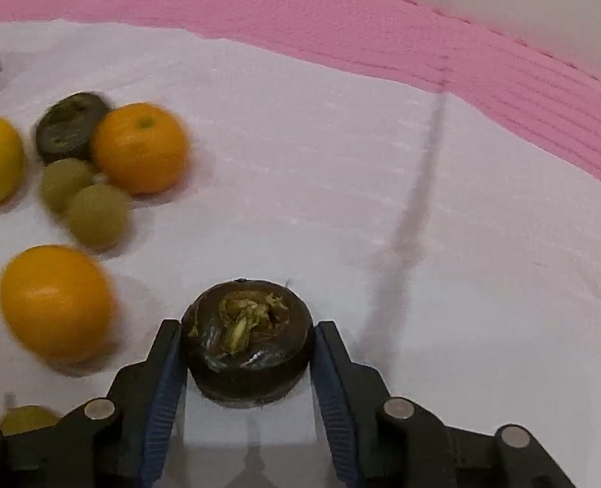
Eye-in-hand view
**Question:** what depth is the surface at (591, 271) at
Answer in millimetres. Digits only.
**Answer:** 162

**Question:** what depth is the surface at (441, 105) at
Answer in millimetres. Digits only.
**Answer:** 211

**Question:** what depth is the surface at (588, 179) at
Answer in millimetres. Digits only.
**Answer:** 202

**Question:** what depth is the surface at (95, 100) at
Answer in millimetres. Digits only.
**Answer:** 157

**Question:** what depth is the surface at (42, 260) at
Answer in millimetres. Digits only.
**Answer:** 101

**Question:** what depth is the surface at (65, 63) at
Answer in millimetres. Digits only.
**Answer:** 213

